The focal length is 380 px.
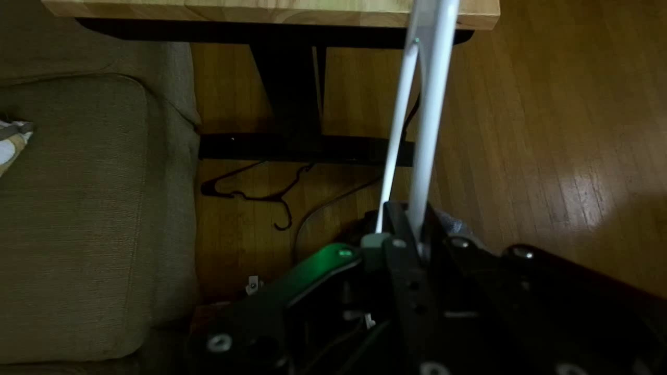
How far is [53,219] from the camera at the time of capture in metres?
0.673

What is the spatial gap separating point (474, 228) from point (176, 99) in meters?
0.925

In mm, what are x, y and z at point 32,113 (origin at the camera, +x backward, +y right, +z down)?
(-744, -592, -146)

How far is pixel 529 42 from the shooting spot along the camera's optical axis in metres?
1.317

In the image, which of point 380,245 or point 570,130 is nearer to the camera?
point 380,245

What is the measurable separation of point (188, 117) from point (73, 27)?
0.359 metres

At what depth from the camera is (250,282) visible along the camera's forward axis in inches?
39.80

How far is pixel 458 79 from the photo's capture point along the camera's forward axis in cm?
128.0

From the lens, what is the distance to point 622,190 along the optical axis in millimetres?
1182

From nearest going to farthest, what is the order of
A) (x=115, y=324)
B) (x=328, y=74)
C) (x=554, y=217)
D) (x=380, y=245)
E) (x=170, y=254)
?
(x=380, y=245), (x=115, y=324), (x=170, y=254), (x=554, y=217), (x=328, y=74)

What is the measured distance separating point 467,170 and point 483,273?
1156 millimetres

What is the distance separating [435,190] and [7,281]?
1024mm

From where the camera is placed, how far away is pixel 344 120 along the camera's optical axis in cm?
124.4

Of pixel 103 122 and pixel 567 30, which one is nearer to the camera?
pixel 103 122

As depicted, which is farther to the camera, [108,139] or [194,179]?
[194,179]

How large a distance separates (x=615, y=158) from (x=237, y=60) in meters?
1.258

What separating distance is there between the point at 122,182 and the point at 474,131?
1004mm

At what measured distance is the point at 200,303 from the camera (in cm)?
108.6

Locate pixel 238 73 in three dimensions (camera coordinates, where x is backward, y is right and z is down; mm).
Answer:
(-1266, -324, -382)

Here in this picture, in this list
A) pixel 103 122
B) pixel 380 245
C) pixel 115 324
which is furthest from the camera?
pixel 103 122

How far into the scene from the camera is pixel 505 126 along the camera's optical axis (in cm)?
123.4

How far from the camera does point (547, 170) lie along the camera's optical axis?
1.198 meters

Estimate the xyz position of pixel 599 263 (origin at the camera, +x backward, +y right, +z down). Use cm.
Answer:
(-113.0, 77.7, 22.0)
